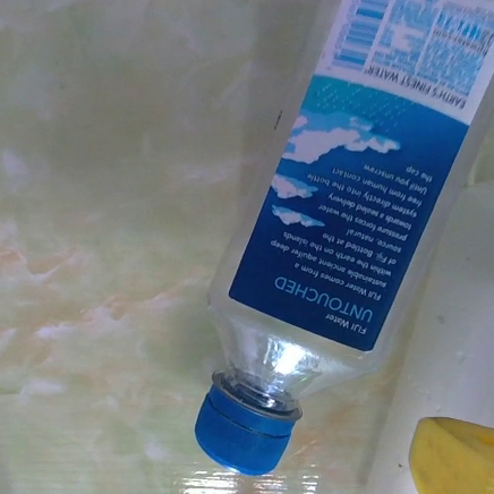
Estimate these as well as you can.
Splitting the image down the middle, would the left piece hold less or more of the barcode than the right piece?
less
If you were aiming the camera, would you swing it left or right to put the barcode dead centre?
right
